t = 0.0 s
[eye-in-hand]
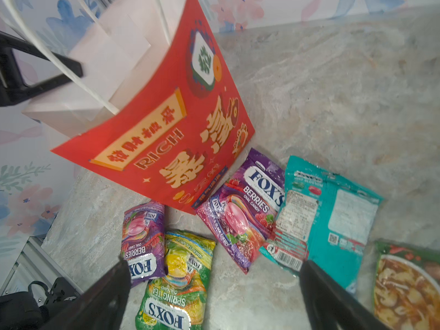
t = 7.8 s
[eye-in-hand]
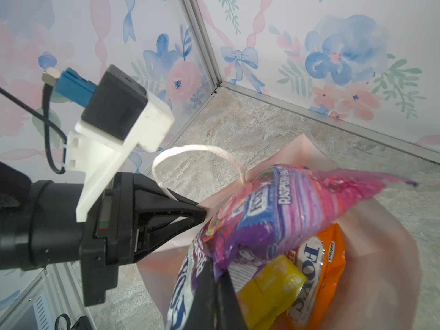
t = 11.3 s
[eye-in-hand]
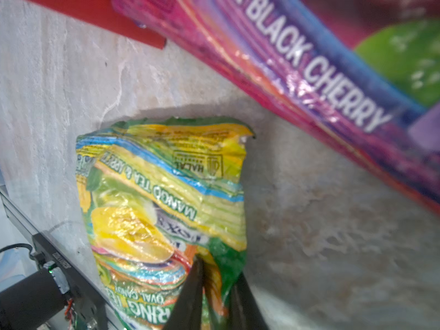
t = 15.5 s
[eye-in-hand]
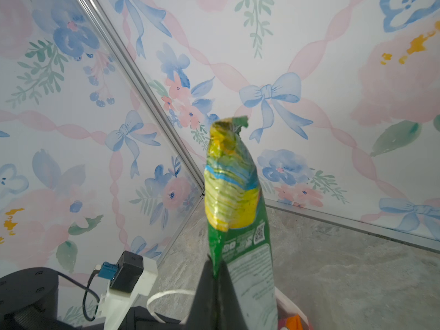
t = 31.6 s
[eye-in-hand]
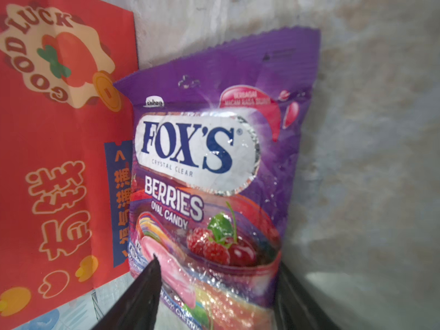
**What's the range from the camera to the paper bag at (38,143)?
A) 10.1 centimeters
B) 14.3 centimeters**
A)

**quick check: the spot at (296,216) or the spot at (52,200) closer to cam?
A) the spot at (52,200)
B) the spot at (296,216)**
B)

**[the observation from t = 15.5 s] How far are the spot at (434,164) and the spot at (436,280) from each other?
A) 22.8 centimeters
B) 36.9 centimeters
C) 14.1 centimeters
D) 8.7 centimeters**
A)

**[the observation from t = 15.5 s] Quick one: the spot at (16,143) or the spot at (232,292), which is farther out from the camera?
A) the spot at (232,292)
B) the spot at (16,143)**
B)

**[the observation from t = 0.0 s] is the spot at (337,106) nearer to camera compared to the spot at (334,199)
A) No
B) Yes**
A)

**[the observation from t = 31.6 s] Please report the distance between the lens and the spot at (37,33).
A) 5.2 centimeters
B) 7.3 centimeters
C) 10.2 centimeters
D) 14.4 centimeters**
C)

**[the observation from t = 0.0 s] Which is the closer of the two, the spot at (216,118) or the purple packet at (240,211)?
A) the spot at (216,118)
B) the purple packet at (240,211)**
A)

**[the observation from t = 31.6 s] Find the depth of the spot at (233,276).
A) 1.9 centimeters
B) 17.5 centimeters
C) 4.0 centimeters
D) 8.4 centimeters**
D)

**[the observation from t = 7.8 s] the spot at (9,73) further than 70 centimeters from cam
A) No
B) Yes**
A)

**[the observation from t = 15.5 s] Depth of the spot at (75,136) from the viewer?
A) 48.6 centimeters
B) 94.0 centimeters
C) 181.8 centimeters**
A)

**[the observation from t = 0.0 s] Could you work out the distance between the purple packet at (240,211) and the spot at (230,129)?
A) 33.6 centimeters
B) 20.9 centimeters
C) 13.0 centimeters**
C)

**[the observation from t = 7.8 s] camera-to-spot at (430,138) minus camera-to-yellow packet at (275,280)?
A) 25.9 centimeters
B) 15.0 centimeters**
B)

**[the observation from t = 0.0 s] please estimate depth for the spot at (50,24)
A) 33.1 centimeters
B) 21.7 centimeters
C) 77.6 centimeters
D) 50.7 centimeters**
D)

